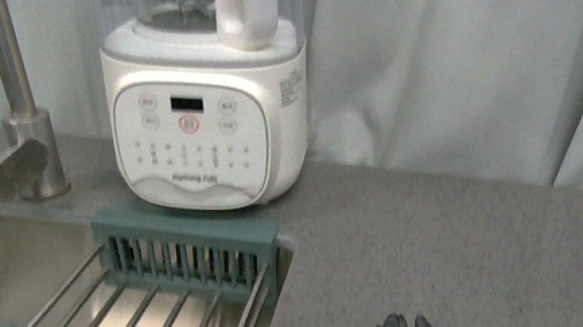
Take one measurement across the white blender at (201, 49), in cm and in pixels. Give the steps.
Real size ≈ 19.5 cm
Edge pixels: (101, 53), (305, 45)
Size in the image = √((305 − 101)² + (53 − 45)²) = 204 px
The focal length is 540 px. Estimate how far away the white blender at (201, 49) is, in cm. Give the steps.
Depth = focal length × real size ÷ size in the image = 540 × 19.5 ÷ 204 = 51.6 cm
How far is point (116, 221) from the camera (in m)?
0.554
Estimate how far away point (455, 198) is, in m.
0.648
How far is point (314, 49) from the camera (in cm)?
65.1
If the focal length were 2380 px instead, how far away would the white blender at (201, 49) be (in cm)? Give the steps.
Depth = focal length × real size ÷ size in the image = 2380 × 19.5 ÷ 204 = 227.5 cm
